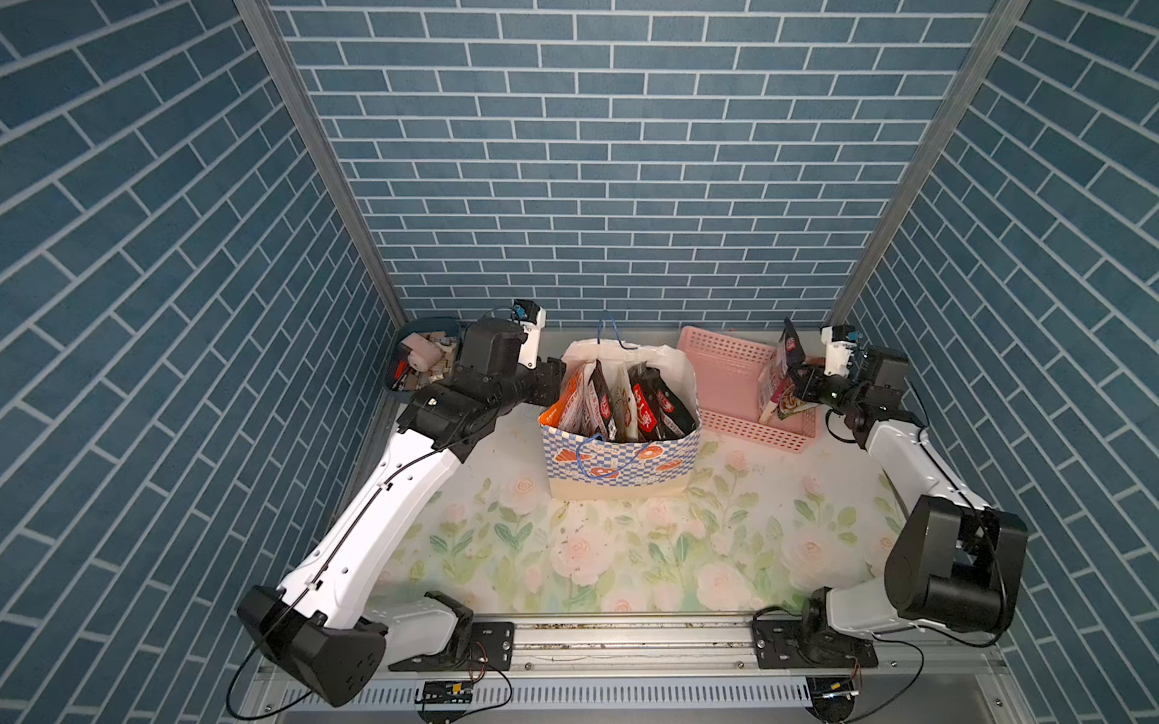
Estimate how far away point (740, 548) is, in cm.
86.6
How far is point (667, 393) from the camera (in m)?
0.788
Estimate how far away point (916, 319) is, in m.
0.944
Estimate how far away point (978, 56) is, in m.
0.757
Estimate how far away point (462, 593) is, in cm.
81.6
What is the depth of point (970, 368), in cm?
80.1
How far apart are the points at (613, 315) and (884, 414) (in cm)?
73.4
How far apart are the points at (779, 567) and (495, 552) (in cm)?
54.1
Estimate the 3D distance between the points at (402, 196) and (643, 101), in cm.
54.6
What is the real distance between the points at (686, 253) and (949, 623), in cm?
84.7
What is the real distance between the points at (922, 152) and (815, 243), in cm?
25.7
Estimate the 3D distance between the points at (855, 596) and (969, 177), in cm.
76.4
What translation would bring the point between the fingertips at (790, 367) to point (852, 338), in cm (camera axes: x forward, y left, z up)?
-11.2, -6.0, 5.1
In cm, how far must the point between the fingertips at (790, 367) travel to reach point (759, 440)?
19.6
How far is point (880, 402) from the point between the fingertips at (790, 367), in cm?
22.7
